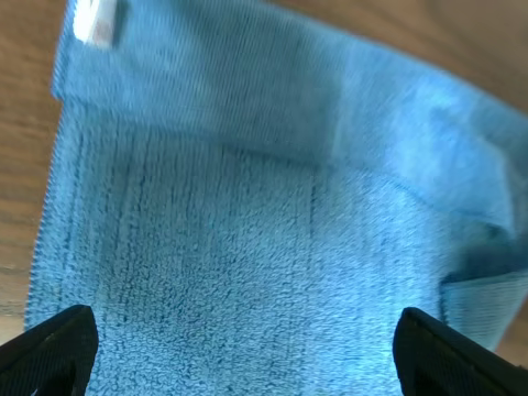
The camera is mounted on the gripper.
How far would my fingertips travel in a straight line to get to the cloth at (292, 190)? (Unit: centimetres) Answer: My estimate: 11.2 cm.
Give me the in-plane correction for aiming the gripper at the small white sewn-in label at (94, 17). (Unit: centimetres) Answer: About 7.0 cm left and 7.6 cm up.
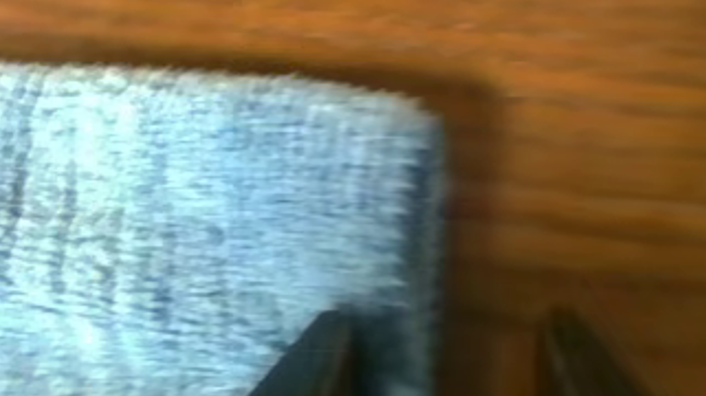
How far would my fingertips travel in a straight line to get to the cloth at (51, 240)? (Unit: centimetres) Answer: My estimate: 6.1 cm.
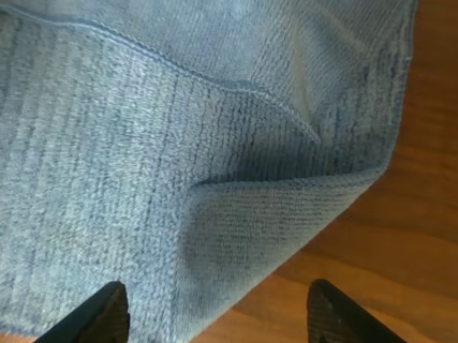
How far would my fingertips travel in a straight line to get to the whole cloth at (132, 133)? (Unit: centimetres) Answer: My estimate: 8.9 cm.
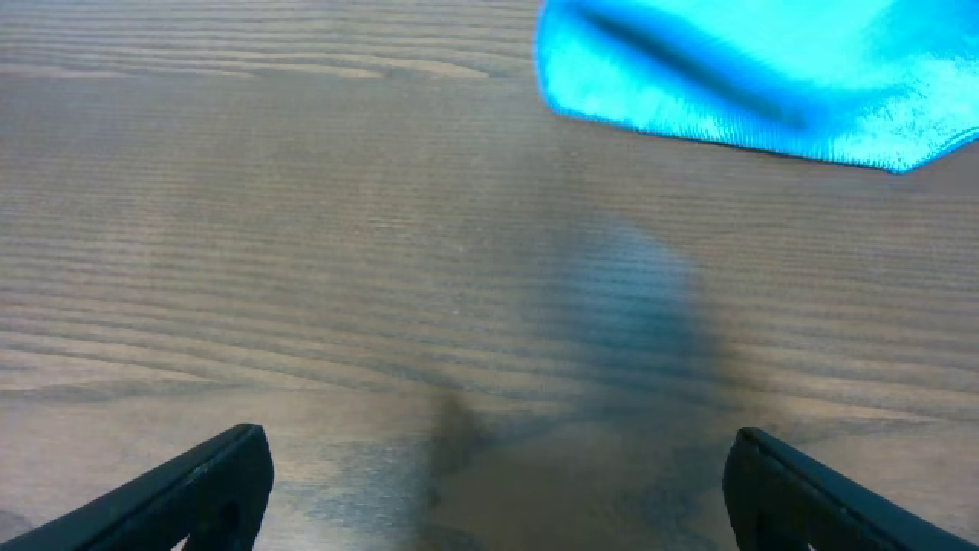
How far would my fingertips travel in a straight line to get to the cloth at (834, 81)? (Unit: centimetres) Answer: My estimate: 25.6 cm.
